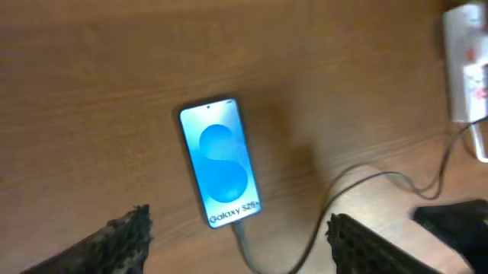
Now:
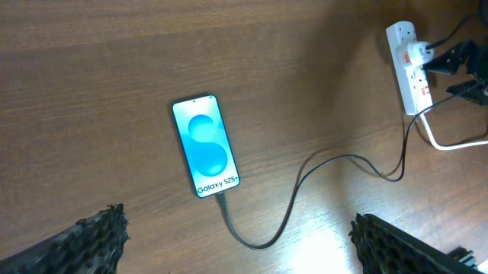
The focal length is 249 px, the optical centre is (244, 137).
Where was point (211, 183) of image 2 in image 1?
[226, 211]
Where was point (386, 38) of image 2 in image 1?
[443, 26]
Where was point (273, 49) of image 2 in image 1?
[310, 36]
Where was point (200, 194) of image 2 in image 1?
[212, 224]
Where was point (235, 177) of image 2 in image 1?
[255, 202]
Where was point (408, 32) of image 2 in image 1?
[472, 20]
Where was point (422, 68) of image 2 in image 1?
[482, 66]
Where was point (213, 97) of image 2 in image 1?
[234, 102]
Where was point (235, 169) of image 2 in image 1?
[256, 192]
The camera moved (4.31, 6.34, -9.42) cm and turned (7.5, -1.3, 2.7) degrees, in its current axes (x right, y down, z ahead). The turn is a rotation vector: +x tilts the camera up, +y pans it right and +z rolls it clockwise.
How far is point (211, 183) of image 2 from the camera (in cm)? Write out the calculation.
In image 1: (226, 211)
Lens distortion: small
Without the rotation = (226, 211) rotated by (-7.5, 1.3, -2.7) degrees = (235, 249)
Shift in y = 249 - 183 = 66 px
Pixels from centre = 249 - 137 = 112 px
Depth = (focal length * move down - pixels from centre * move ahead) / shift = (249 * 6.34 - 112 * (-9.42)) / 66 = (1578.66 - (-1055.04)) / 66 = 2633.7 / 66 = 39.9 cm
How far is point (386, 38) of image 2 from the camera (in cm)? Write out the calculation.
In image 1: (443, 26)
Lens distortion: small
Without the rotation = (443, 26) rotated by (-7.5, 1.3, -2.7) degrees = (438, 53)
Shift in x = 438 - 386 = 52 px
Pixels from centre = 438 - 244 = 194 px
Depth = (focal length * move right - pixels from centre * move ahead) / shift = (249 * 4.31 - 194 * (-9.42)) / 52 = (1073.19 - (-1827.48)) / 52 = 2900.67 / 52 = 55.8 cm
